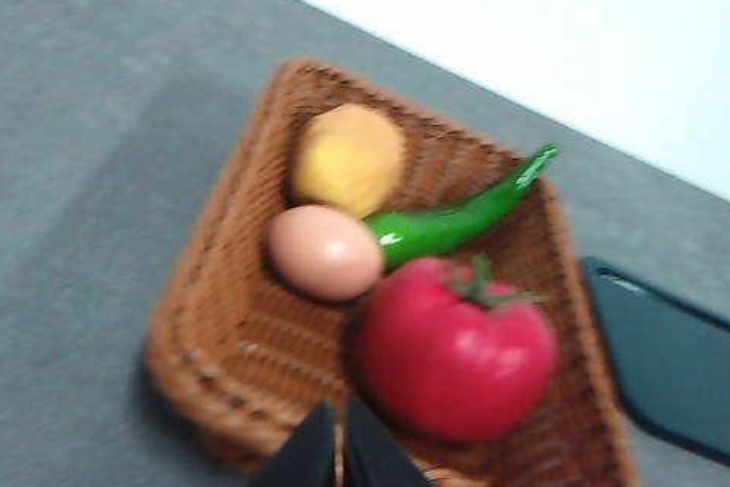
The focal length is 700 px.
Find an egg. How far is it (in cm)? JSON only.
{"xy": [324, 253], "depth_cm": 33.0}
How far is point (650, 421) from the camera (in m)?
0.411
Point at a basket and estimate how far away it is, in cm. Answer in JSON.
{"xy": [222, 345], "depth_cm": 30.2}
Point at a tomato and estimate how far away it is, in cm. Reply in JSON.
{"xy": [455, 352], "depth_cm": 27.1}
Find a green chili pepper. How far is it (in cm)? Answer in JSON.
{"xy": [459, 219], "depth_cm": 41.6}
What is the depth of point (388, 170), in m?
0.390
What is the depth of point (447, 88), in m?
0.701
